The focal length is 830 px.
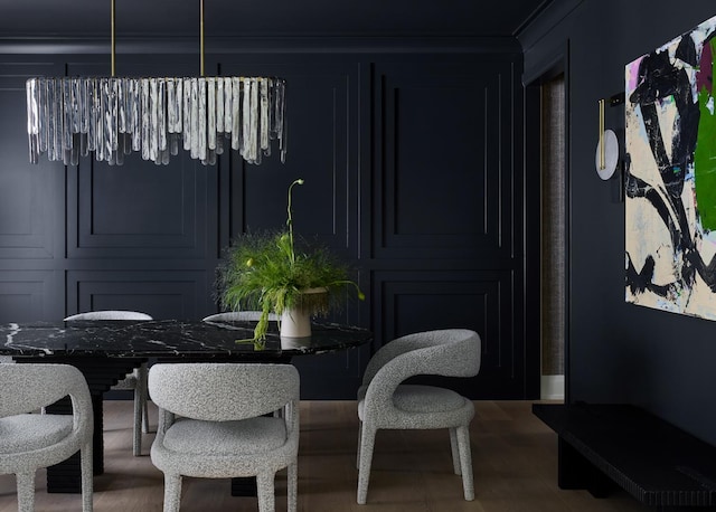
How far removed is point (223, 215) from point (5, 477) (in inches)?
92.0

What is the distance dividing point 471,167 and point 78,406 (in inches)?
136

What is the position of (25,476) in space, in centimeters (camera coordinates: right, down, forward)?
(-112, 74, 279)

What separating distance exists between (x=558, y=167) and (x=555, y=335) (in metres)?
1.17

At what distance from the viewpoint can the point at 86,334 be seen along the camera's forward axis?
147 inches

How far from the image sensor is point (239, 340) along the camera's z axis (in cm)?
354

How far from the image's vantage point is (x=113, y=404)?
219 inches

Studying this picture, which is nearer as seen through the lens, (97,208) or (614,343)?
(614,343)

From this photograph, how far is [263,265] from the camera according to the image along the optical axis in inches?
139

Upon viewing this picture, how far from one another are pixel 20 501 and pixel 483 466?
2.18 metres

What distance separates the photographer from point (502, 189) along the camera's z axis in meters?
5.65

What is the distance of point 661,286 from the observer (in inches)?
126

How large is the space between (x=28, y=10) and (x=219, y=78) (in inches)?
72.2

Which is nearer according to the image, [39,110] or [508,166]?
[39,110]

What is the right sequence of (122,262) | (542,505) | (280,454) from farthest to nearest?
(122,262) → (542,505) → (280,454)

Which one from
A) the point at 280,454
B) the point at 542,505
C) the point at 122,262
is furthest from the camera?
the point at 122,262

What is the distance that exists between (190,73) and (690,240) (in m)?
3.74

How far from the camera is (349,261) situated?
18.5 ft

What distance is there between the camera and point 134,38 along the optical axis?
5543 mm

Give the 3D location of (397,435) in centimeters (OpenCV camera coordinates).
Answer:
(23, 102, 472)

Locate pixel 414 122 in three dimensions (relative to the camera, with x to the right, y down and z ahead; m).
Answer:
(0.38, -0.91, 5.64)

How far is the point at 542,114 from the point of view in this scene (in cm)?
566

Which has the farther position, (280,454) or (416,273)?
(416,273)
